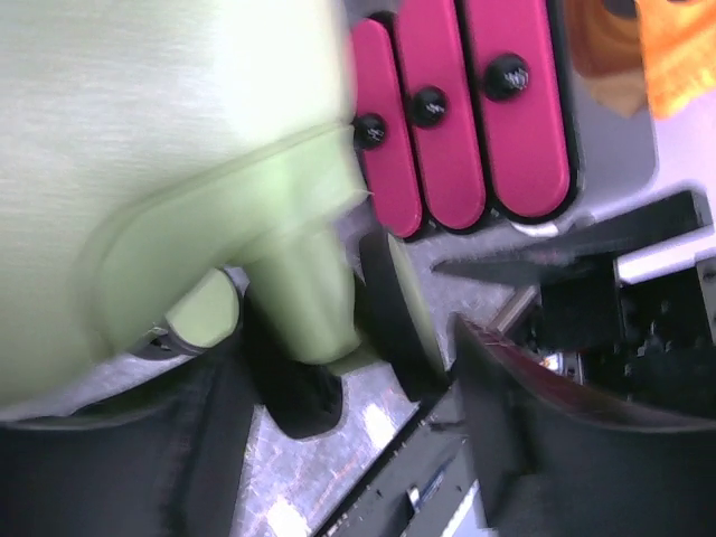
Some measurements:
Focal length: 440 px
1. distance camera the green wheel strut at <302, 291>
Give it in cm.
About 11.6 cm.
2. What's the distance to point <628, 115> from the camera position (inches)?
About 13.6 in.
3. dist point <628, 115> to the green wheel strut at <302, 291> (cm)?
About 34.7 cm.
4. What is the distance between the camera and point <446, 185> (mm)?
About 333 mm.
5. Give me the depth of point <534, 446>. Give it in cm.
About 7.6 cm.
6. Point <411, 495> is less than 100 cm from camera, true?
Yes.
